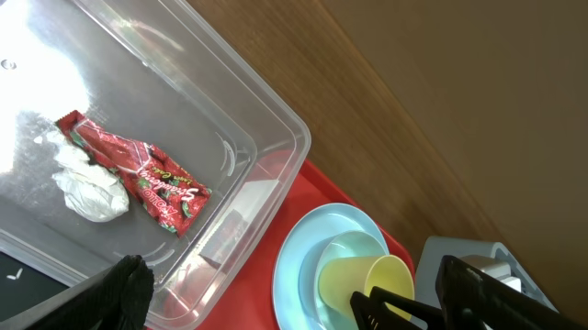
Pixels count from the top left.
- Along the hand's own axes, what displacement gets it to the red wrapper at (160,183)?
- 0.121 m left; 0.061 m down; 0.164 m forward
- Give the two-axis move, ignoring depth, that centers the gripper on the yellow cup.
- 0.058 m right; 0.150 m down
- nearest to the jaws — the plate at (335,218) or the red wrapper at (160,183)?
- the red wrapper
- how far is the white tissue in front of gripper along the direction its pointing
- roughly 0.120 m
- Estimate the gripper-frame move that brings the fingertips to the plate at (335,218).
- 0.053 m right; 0.158 m down; 0.245 m forward
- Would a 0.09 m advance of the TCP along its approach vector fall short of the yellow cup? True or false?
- true
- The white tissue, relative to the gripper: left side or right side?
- left
